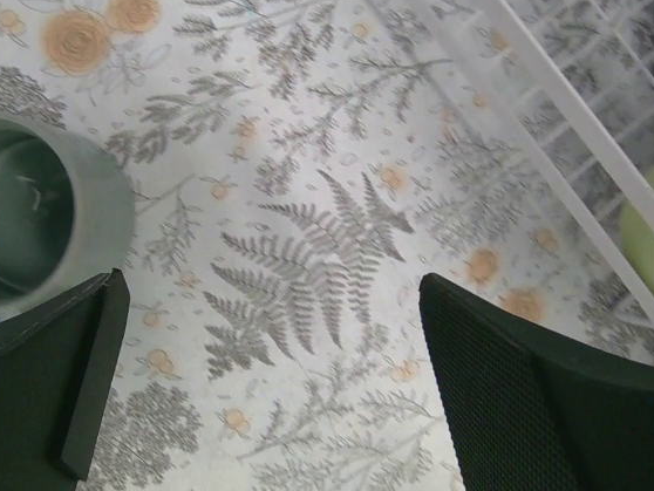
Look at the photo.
So in this frame, is the ribbed grey mug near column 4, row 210 off to the right or the left of the gripper? Answer in JSON.
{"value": "left"}
Does a 5.7 centimetres forward stroke of the gripper leave the fingertips short of the ribbed grey mug? Answer in JSON.
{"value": true}
